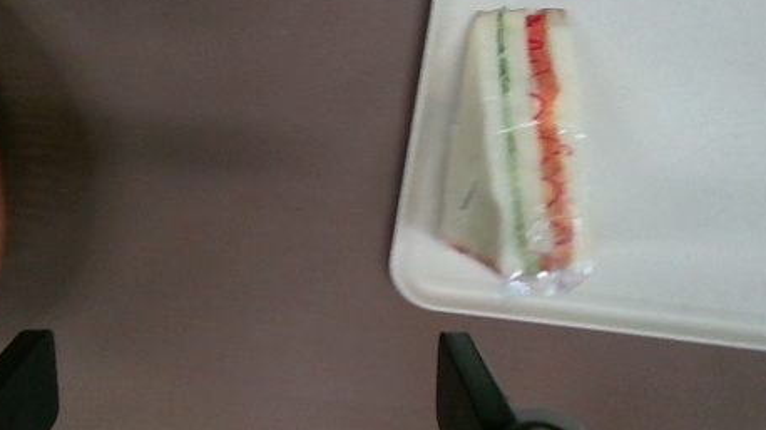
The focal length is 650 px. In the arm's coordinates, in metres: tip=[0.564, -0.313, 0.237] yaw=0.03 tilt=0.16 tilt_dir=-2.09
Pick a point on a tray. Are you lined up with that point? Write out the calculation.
Tray: pixel (714, 22)
Spot straight below the gripper: (309, 104)
Offset right in the picture ≈ 0.220 m
Offset up in the picture ≈ 0.049 m
Picture right, in the arm's axes = (cos(yaw), sin(yaw)) = (cos(0.03), sin(0.03)) = (1.000, 0.030)
Picture up, in the arm's axes = (-sin(yaw), cos(yaw)) = (-0.030, 1.000)
Move = offset right * picture right + offset up * picture up = 0.220 * (1.000, 0.030) + 0.049 * (-0.030, 1.000) = (0.219, 0.056) m
Target = tip + move = (0.564, -0.313) + (0.219, 0.056) = (0.783, -0.257) m
Distance to move = sqrt(0.219^2 + 0.056^2) = 0.226 m
Lined up (within 0.02 m)? 0.226 >= 0.02, so no
